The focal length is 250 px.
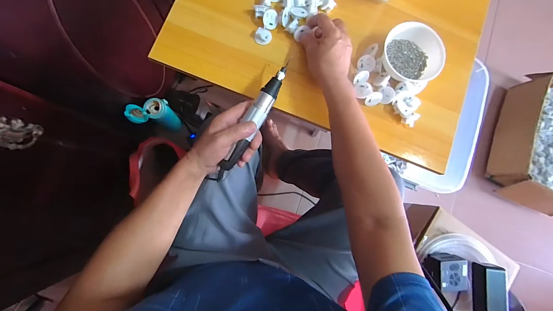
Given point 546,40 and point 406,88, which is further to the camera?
point 546,40

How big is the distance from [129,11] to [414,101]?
64.0cm

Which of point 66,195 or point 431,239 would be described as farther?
point 431,239

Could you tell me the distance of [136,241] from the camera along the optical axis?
35.8 cm

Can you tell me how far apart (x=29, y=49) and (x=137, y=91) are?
0.344m

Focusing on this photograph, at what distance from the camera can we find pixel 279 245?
56.2cm

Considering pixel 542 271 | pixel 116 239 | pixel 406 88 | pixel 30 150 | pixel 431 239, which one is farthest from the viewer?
pixel 542 271

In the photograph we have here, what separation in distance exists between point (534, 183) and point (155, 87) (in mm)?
1259

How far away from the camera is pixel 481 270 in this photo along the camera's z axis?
60.1cm

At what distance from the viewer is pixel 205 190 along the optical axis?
1.520ft

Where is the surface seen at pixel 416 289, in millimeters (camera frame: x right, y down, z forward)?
(148, 142, 269)

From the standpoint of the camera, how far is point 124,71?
64.5cm

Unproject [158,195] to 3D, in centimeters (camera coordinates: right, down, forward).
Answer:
(-17.7, 6.1, 38.2)

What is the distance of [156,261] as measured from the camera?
0.385m

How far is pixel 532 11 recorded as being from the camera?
4.803 ft

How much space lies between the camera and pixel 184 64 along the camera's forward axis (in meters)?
0.462

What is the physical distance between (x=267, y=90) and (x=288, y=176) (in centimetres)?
40.1

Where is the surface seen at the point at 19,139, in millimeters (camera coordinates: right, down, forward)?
(-374, -23, 370)

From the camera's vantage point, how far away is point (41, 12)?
0.386m

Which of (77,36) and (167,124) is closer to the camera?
(77,36)

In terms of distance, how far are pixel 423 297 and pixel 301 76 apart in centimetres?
38.6

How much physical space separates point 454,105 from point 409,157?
0.477 feet

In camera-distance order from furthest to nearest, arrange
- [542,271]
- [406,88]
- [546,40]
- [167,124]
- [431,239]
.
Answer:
[546,40] → [542,271] → [167,124] → [431,239] → [406,88]
